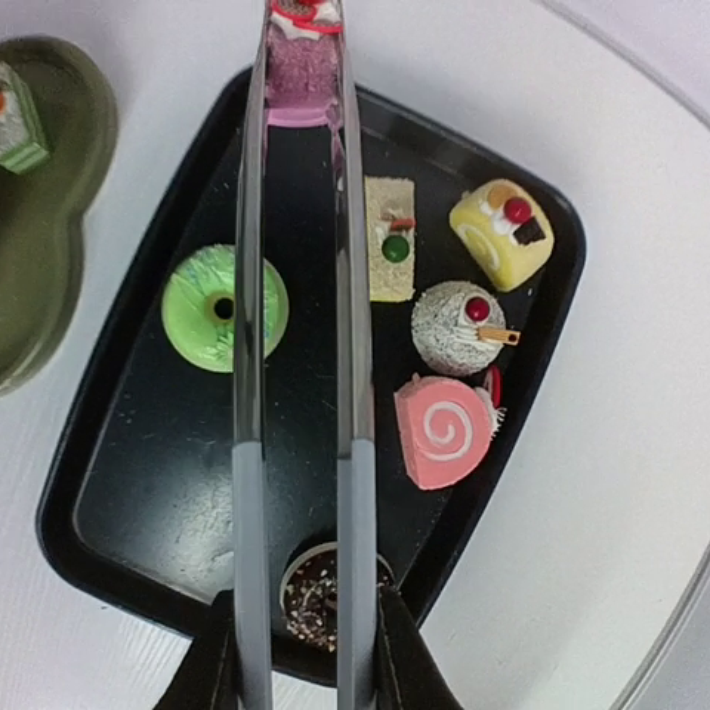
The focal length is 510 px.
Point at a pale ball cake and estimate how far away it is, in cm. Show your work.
Pixel: (459, 327)
Opposite edges: (436, 284), (480, 371)
Size in pixels = sqrt((480 - 436)**2 + (371 - 284)**2) = 97 px
True size ~ 5.5 cm
Distance from the camera = focal length * true size / size in pixels = 510 * 5.5 / 97 = 28.9 cm
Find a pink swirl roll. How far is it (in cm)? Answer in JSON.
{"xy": [444, 426], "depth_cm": 26.5}
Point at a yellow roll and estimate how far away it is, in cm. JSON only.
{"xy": [500, 231], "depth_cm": 25.0}
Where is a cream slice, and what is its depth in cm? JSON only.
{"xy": [392, 238], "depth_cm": 25.3}
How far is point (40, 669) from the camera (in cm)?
28.7
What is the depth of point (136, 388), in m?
0.288
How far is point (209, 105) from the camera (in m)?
0.288
